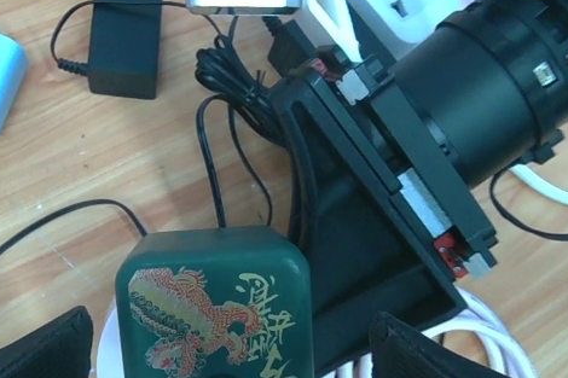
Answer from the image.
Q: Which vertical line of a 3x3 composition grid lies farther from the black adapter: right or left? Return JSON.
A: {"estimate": "right"}
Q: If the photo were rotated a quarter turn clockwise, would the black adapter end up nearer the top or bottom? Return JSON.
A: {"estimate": "top"}
